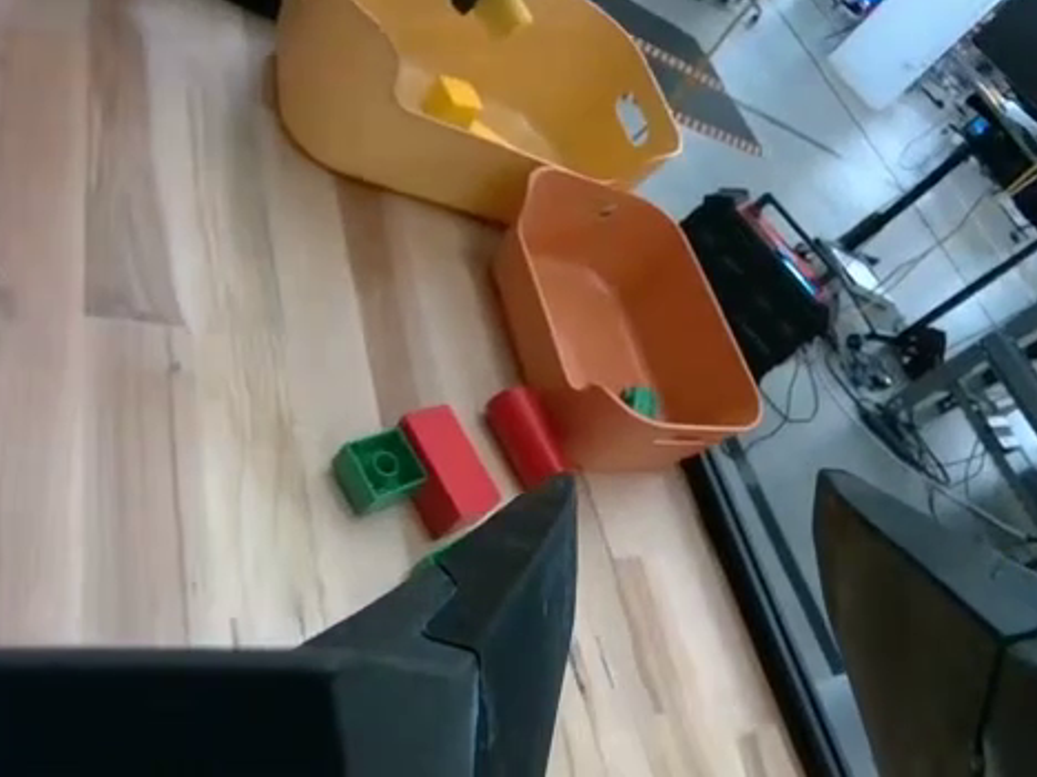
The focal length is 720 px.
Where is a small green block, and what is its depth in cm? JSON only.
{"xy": [377, 468], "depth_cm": 34.6}
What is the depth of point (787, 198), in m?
3.511
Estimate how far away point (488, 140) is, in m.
0.464
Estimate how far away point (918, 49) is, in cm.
505.5
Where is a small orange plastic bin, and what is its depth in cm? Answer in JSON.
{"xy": [619, 326], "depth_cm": 57.0}
